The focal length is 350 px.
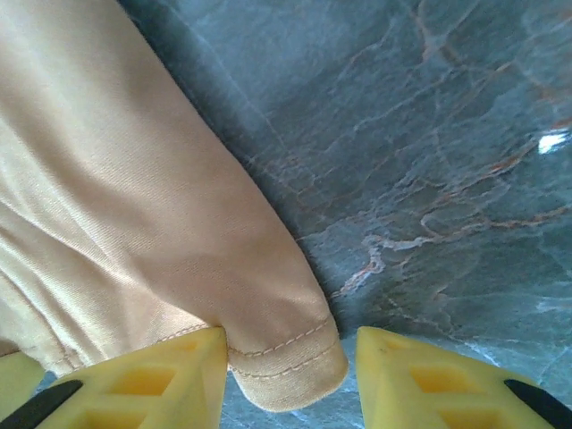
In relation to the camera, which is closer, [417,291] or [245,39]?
[245,39]

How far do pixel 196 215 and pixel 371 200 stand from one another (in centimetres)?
4.0

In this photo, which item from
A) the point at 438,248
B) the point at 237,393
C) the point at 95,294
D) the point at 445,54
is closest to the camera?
the point at 445,54

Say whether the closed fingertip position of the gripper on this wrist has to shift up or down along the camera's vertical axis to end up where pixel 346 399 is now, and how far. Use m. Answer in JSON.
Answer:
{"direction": "down", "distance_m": 0.031}

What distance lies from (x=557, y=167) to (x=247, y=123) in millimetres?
58

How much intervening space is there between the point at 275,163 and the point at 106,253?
52mm

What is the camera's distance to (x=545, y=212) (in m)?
0.07

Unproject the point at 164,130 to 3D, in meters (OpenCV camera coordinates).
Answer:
(-0.026, -0.017, 0.074)

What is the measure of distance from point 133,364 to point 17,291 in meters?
0.09

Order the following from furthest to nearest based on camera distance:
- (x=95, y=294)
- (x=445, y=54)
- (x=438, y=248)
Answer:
(x=95, y=294), (x=438, y=248), (x=445, y=54)

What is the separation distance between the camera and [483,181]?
6.5 cm

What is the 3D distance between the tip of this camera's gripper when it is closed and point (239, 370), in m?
0.02

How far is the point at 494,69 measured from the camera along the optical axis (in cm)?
5.4

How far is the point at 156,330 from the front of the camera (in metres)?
0.11

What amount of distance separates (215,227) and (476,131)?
0.06 meters

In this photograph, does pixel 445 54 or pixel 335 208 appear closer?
pixel 445 54

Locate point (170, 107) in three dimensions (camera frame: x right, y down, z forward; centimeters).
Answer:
(-2.5, -2.2, 7.3)

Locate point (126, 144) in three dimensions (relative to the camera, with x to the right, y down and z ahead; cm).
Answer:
(-3.6, -1.5, 7.6)

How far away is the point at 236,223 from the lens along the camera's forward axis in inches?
3.24

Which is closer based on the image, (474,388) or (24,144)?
(474,388)

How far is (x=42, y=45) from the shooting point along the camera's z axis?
2.72 inches

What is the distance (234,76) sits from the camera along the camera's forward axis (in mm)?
67

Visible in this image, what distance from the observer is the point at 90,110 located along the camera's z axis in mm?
74

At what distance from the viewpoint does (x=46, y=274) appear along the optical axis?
110mm

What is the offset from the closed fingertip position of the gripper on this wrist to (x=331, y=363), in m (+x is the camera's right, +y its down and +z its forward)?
(0.011, 0.006, 0.002)

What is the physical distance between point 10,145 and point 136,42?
47mm

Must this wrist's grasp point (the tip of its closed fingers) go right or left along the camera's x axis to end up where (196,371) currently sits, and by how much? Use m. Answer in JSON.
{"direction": "left", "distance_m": 0.019}
